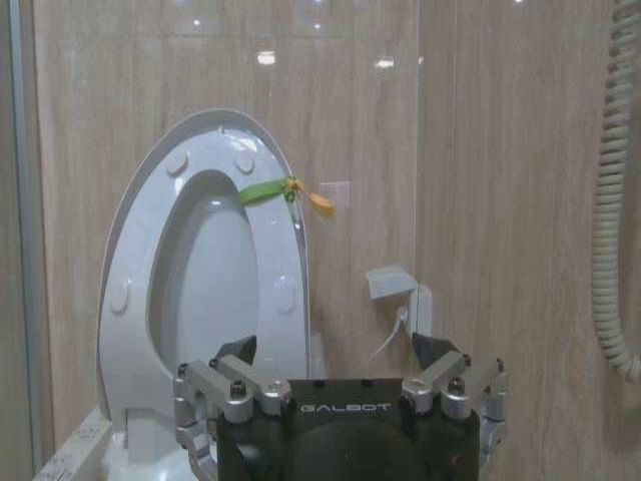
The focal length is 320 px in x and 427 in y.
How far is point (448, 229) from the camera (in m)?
0.708
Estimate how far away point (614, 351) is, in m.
0.268
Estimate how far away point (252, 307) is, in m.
0.636
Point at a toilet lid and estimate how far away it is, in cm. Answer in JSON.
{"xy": [205, 271], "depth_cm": 64.7}
